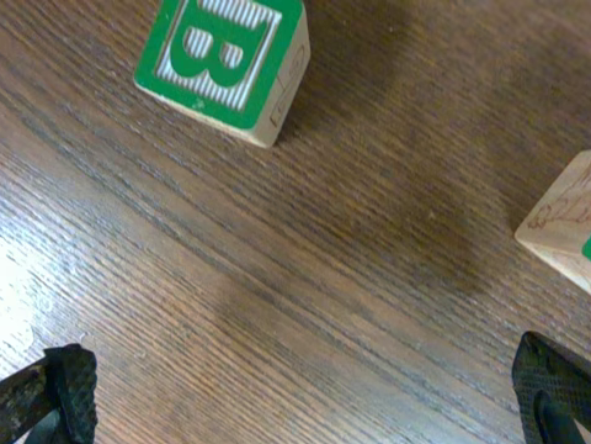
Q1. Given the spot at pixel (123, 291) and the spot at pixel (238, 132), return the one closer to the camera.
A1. spot at pixel (238, 132)

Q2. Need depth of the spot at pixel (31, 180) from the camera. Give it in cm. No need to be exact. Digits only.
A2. 12

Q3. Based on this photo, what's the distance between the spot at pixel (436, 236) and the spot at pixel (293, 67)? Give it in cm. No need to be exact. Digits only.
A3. 6

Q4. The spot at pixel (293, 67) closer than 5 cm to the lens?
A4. no

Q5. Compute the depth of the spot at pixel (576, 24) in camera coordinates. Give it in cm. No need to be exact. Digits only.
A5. 11

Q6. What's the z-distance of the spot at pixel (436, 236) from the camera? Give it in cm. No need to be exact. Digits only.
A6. 11

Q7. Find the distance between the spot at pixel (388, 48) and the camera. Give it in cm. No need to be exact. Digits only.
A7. 11

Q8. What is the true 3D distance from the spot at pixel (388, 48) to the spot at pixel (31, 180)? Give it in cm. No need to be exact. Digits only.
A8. 12

